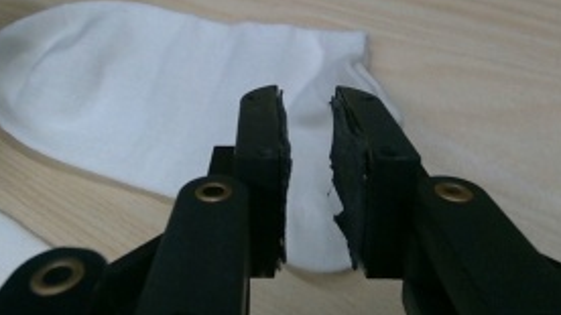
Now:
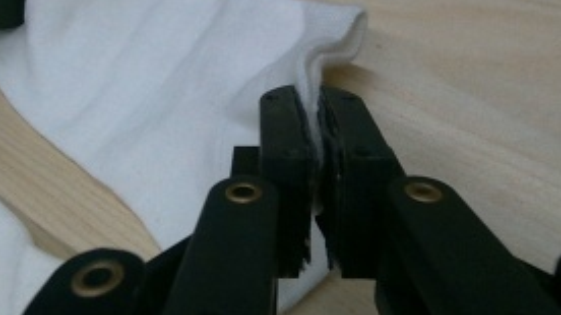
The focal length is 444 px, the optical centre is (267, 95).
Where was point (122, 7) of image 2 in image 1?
[145, 60]
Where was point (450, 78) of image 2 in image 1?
[438, 128]
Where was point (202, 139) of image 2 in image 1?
hidden
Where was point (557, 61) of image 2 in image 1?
[523, 115]
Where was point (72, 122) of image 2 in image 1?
[106, 168]
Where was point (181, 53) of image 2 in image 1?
[204, 104]
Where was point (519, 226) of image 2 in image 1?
hidden
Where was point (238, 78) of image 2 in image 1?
hidden
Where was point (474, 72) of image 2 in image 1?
[457, 123]
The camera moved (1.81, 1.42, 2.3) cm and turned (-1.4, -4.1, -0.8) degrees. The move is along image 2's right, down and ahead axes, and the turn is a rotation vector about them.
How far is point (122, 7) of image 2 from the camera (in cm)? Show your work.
Same point in image 1: (145, 60)
Lens distortion: small
Corrected for the turn = (145, 60) rotated by (1.4, 4.1, 0.8) degrees = (179, 48)
Parallax in x = 179 - 122 = 57 px
Pixels from centre = 179 - 267 = -88 px
Depth = (focal length * move right - pixels from centre * move ahead) / parallax = (444 * 1.81 - (-88) * 2.3) / 57 = (803.64 - (-202.4)) / 57 = 1006.04 / 57 = 17.6 cm
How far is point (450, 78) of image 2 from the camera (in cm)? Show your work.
Same point in image 1: (438, 128)
Lens distortion: small
Corrected for the turn = (438, 128) rotated by (1.4, 4.1, 0.8) degrees = (475, 121)
Parallax in y = 121 - 78 = 43 px
Pixels from centre = 121 - 95 = 26 px
Depth = (focal length * move down - pixels from centre * move ahead) / parallax = (444 * 1.42 - 26 * 2.3) / 43 = (630.48 - 59.8) / 43 = 570.68 / 43 = 13.3 cm
